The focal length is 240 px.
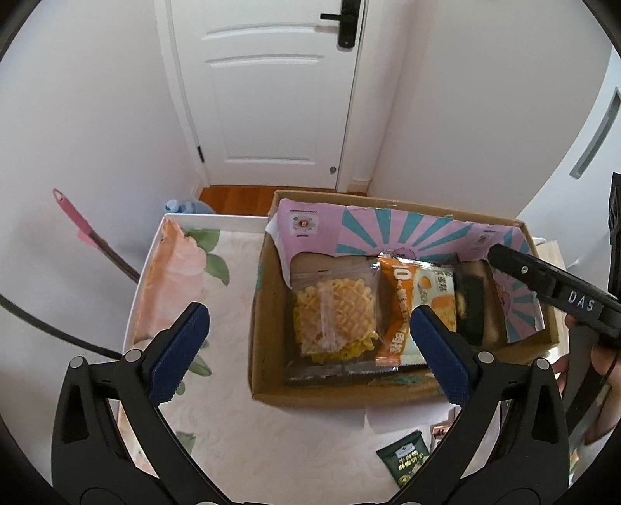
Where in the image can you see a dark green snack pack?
[403,462]

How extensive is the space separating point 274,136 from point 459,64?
2.877ft

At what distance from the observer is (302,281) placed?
0.258 metres

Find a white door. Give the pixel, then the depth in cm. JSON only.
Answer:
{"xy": [267, 89], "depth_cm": 86.0}

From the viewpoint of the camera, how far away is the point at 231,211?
49.78 inches

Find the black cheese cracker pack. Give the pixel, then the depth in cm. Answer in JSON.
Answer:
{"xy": [470, 306], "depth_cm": 23.8}

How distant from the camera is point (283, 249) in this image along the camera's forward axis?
0.232 meters

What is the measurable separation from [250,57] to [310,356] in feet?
3.301

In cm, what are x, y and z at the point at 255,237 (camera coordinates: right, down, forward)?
(-7.0, 0.1, 29.6)

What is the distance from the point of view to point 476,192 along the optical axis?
41.8 centimetres

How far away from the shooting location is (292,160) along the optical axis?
121.0 centimetres

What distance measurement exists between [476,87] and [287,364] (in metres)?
0.622

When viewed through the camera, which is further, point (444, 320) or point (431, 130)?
point (431, 130)

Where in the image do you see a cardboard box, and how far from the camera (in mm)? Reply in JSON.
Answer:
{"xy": [267, 330], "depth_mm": 164}

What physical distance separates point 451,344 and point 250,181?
4.531 ft

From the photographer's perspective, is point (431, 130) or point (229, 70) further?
point (229, 70)

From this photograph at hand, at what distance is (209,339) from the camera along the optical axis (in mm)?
230

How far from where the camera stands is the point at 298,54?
727 millimetres

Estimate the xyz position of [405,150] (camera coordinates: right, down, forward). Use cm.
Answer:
(36.0, -33.2, 82.2)

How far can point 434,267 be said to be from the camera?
0.796ft

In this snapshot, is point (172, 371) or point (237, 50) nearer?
point (172, 371)

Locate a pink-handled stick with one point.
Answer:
(89, 237)
